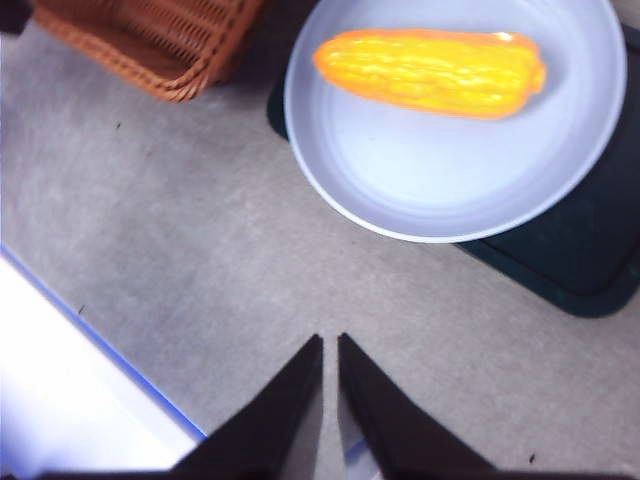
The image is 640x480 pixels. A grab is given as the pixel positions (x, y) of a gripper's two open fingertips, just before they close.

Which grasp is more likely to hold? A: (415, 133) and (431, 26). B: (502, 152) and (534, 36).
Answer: A

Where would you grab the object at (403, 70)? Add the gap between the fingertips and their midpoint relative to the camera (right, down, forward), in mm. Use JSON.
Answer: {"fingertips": [[401, 137], [455, 19]], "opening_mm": 81, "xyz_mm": [63, -101, 286]}

